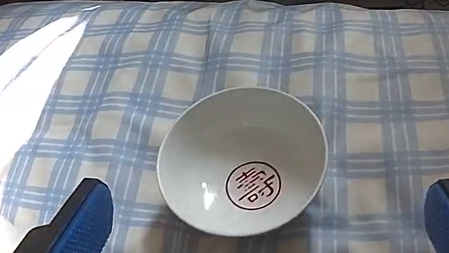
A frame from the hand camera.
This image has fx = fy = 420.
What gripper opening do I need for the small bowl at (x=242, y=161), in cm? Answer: The width of the small bowl at (x=242, y=161) is 11.6 centimetres.
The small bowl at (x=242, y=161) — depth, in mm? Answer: From the viewpoint of this photo, the small bowl at (x=242, y=161) is 316 millimetres away.
